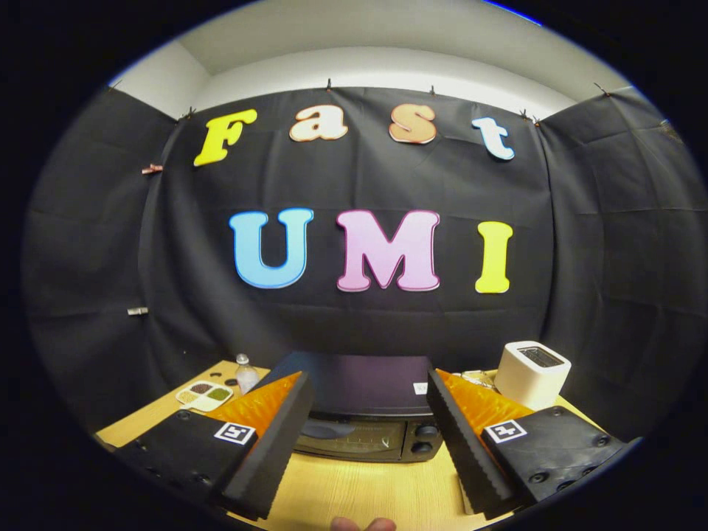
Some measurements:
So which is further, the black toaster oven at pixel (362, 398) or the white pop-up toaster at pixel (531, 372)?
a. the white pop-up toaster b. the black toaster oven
a
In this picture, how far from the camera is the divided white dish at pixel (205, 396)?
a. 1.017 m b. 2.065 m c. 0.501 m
c
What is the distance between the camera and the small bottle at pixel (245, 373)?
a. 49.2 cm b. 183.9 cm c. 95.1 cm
a
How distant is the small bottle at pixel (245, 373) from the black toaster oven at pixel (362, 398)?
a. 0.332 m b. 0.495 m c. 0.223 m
a
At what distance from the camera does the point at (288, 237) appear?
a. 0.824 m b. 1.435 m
a
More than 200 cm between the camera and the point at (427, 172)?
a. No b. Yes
a
